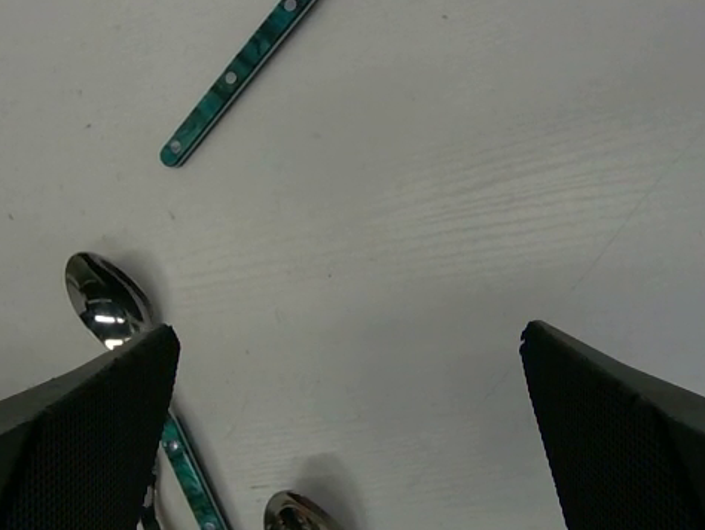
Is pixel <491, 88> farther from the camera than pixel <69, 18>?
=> No.
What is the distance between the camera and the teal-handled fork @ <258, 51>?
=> ~287 mm.
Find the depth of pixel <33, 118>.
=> ~335 mm.
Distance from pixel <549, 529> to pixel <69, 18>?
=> ~366 mm.
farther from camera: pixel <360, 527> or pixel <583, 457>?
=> Pixel <360, 527>.
